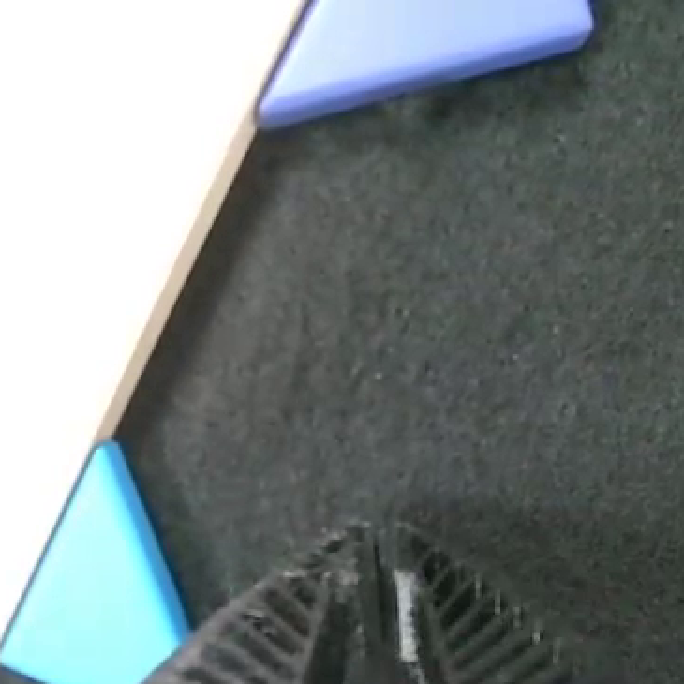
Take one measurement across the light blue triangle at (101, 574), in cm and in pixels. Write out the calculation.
Actual size ≈ 2.1 cm
Edge pixels: (48, 549), (183, 612)
Size in the image = √((183 − 48)² + (612 − 549)²) = 149 px
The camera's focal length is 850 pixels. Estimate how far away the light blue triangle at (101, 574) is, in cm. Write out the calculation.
Depth = focal length × actual size ÷ size in the image = 850 × 2.1 ÷ 149 = 12.0 cm
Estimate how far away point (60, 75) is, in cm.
11.7
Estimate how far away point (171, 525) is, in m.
0.131
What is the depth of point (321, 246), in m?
0.128
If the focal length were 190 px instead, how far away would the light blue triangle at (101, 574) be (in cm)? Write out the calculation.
Depth = focal length × actual size ÷ size in the image = 190 × 2.1 ÷ 149 = 2.7 cm
